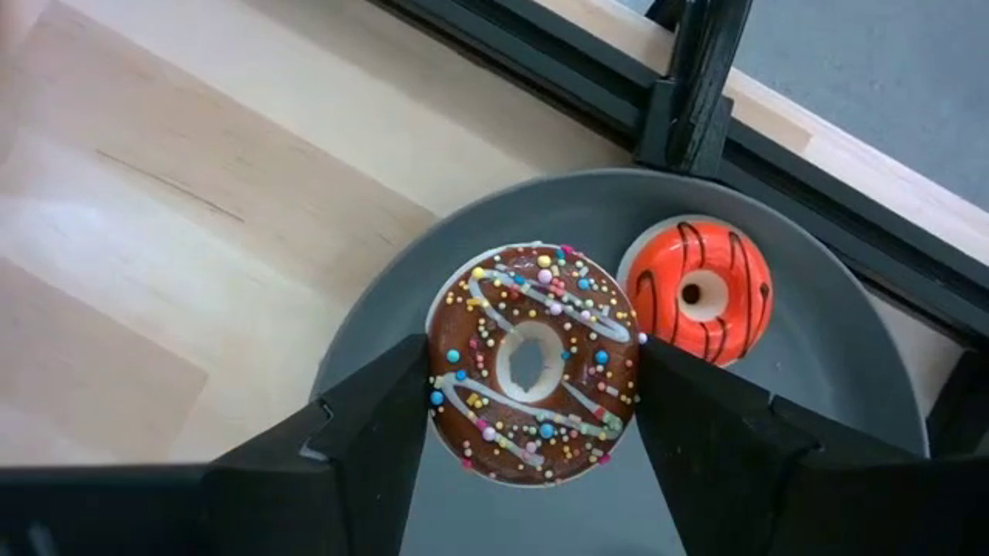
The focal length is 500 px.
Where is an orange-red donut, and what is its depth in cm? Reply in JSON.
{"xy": [696, 277], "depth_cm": 15.9}
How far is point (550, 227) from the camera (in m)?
0.167
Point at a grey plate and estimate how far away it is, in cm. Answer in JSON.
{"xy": [825, 362], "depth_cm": 16.9}
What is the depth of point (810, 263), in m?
0.157
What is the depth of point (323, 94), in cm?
17.3
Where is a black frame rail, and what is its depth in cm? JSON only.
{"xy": [657, 113], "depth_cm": 15.0}
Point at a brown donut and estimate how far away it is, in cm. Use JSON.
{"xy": [530, 294], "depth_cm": 9.9}
